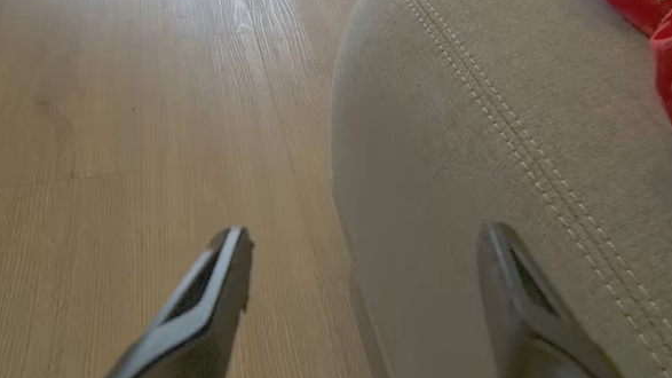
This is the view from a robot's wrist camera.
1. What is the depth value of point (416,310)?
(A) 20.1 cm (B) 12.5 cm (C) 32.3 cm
(C)
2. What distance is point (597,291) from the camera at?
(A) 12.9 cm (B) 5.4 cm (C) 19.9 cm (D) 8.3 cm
(C)
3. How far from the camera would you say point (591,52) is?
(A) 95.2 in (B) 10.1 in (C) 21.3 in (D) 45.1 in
(B)
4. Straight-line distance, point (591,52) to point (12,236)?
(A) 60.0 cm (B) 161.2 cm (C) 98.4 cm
(A)
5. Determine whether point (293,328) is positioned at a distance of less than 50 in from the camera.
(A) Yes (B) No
(A)
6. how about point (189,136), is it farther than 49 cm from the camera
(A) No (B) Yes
(B)
